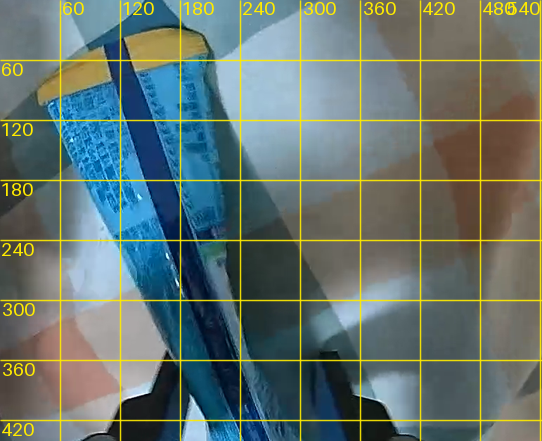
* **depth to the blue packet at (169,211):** 10.2 centimetres.
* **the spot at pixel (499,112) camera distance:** 9.9 centimetres.
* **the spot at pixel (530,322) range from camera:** 11.4 centimetres.
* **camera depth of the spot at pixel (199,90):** 10.3 centimetres.
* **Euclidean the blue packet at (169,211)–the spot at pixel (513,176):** 9.0 centimetres.
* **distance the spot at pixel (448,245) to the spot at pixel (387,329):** 2.8 centimetres.
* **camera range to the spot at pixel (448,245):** 10.7 centimetres.
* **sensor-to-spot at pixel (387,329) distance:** 11.3 centimetres.
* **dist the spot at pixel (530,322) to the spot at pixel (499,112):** 6.4 centimetres.
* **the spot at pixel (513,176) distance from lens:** 10.4 centimetres.
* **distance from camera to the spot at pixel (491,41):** 9.4 centimetres.
